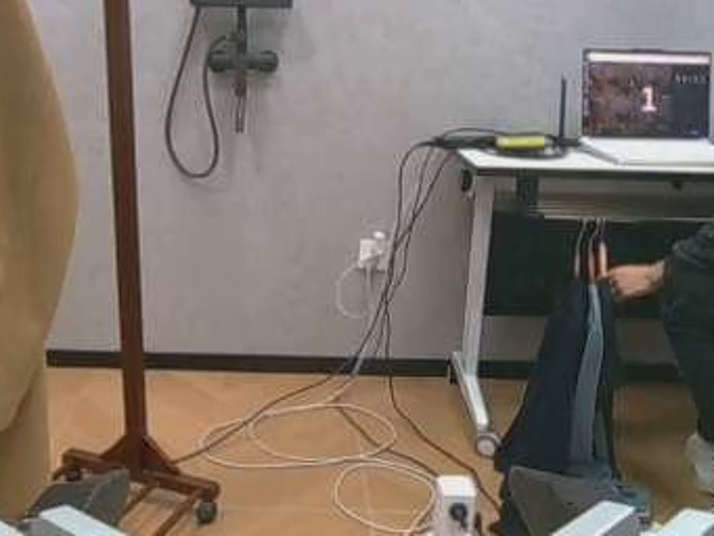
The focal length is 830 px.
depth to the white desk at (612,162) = 2.01 metres
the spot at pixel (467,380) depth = 2.33 metres
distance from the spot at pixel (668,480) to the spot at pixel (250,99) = 1.48 metres
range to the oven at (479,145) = Not in frame
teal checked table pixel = No teal checked table in view
